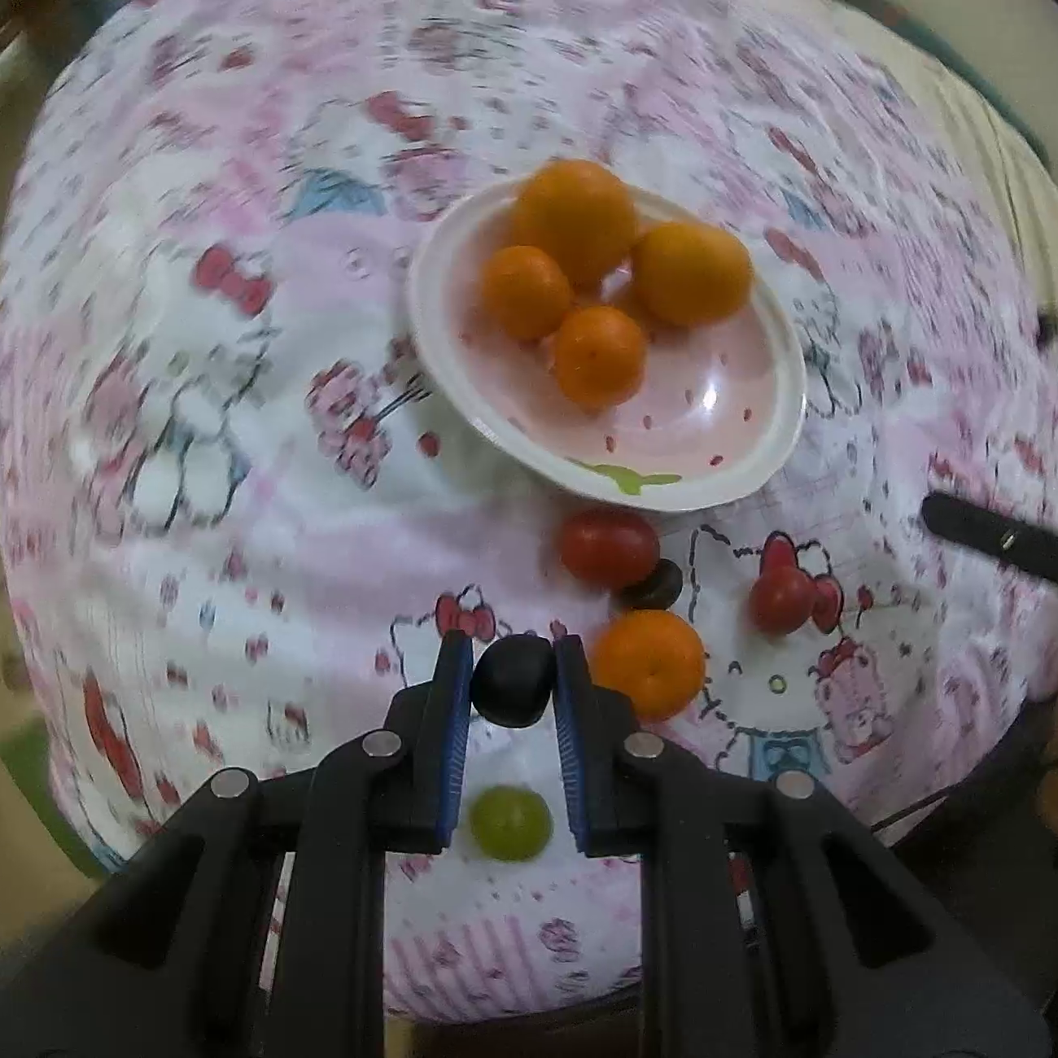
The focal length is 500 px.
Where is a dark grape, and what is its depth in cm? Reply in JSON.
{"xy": [513, 682], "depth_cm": 10.4}
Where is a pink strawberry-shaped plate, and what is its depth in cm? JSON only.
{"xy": [767, 440], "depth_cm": 21.0}
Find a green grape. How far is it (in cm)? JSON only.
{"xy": [511, 823], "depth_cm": 15.4}
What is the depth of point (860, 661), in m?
0.204
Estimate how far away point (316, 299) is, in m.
0.190
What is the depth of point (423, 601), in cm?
18.8
